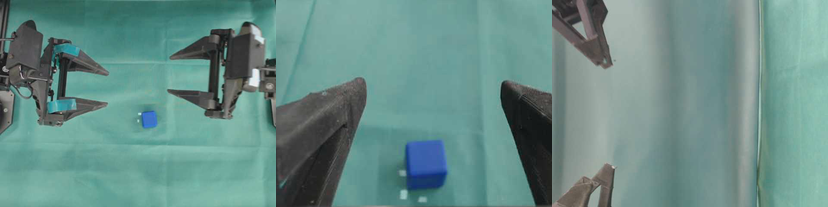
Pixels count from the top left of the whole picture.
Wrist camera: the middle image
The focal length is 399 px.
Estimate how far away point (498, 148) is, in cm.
45.6
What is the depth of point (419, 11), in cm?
57.6
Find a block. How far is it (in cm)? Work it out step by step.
Location: (425, 164)
Edge pixels: (424, 141), (427, 188)
Size in pixels = √((427 - 424)² + (188 - 141)²) = 47 px
Real size ≈ 5.0 cm
Distance = focal length · real size / size in pixels = 399 · 5.0 / 47 = 42.4 cm
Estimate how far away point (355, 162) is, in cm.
43.1
